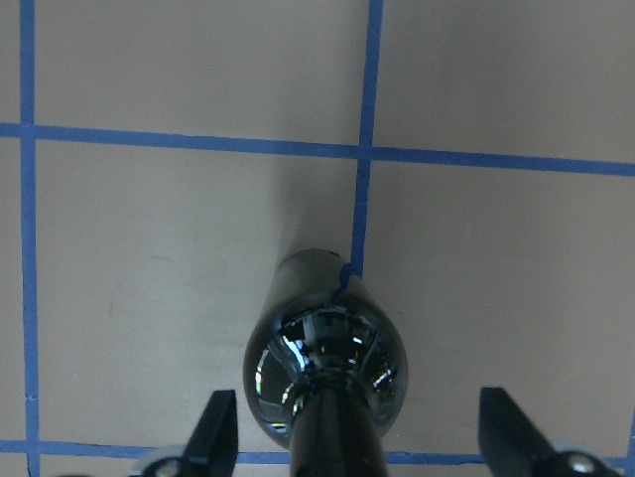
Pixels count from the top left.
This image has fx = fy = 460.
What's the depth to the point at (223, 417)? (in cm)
~13.0 centimetres

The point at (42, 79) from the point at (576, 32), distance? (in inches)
~15.1 inches

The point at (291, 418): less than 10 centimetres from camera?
no

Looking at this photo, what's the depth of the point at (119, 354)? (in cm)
~34.8 centimetres

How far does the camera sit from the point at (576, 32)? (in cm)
~33.2 centimetres

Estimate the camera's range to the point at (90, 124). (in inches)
~12.8 inches

